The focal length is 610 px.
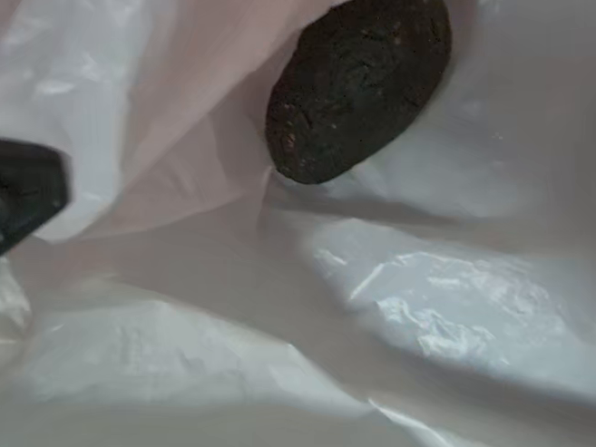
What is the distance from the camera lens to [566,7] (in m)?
0.25

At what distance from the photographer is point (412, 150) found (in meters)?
0.27

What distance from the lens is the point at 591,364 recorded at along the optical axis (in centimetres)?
24.6

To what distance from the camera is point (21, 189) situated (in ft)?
0.45

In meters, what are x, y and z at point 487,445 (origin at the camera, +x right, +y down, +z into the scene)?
(0.075, 0.081, 0.258)

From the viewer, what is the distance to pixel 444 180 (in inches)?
10.44

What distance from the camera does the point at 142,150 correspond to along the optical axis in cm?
14.8

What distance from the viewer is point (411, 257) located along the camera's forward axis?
0.27 metres

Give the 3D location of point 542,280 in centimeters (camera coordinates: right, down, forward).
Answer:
(9.7, 2.0, 25.2)

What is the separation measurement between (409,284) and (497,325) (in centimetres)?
3.8

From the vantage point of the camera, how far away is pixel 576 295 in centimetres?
24.8

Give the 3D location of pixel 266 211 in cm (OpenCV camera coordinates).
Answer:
(-1.6, -0.7, 29.3)

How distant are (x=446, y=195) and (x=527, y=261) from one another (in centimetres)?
4.0

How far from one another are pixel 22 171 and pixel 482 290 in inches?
7.46

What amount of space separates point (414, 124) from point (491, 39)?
0.05 m

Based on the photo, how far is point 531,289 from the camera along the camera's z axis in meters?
0.25
